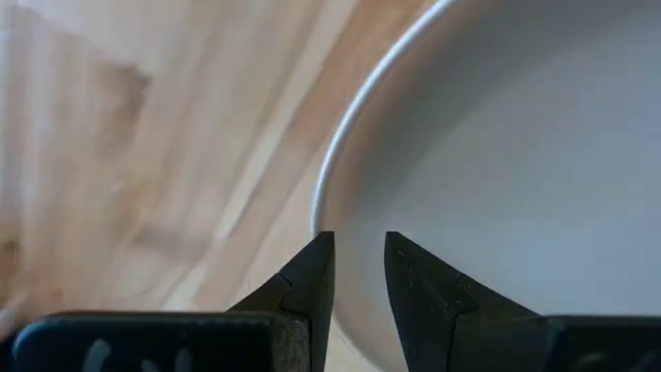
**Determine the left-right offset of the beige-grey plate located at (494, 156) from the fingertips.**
right by 4.4 centimetres

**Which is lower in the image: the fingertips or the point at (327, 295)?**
the point at (327, 295)

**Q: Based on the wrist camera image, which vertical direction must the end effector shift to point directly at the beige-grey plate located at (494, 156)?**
up

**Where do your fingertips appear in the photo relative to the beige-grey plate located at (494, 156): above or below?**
below

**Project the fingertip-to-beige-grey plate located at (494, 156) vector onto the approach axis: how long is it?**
about 1.1 centimetres

